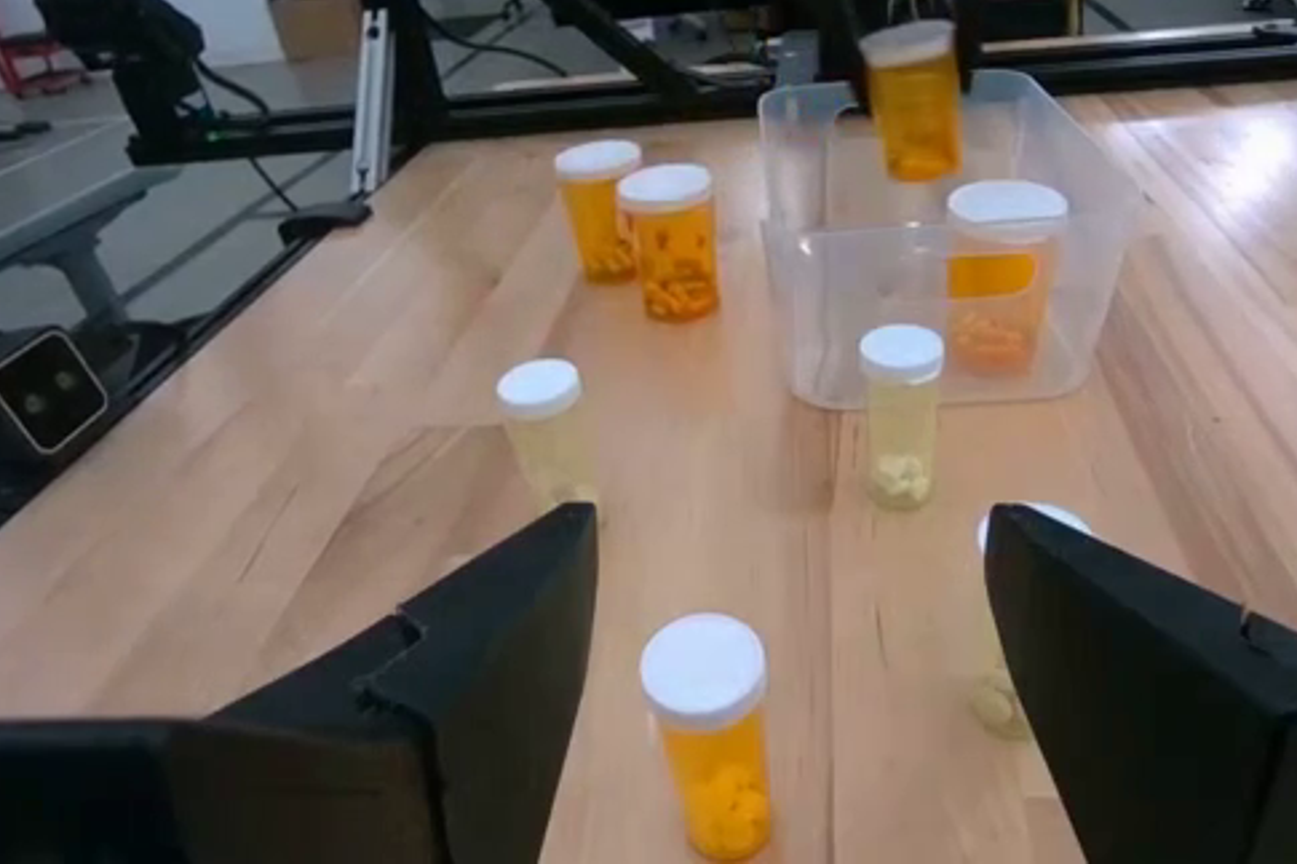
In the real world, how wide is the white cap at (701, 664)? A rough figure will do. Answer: The real width of the white cap at (701, 664) is roughly 1 inch.
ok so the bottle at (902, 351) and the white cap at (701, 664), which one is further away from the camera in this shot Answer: Of the two, the bottle at (902, 351) and the white cap at (701, 664), the farther is the bottle.
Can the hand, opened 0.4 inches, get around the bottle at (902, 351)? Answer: no
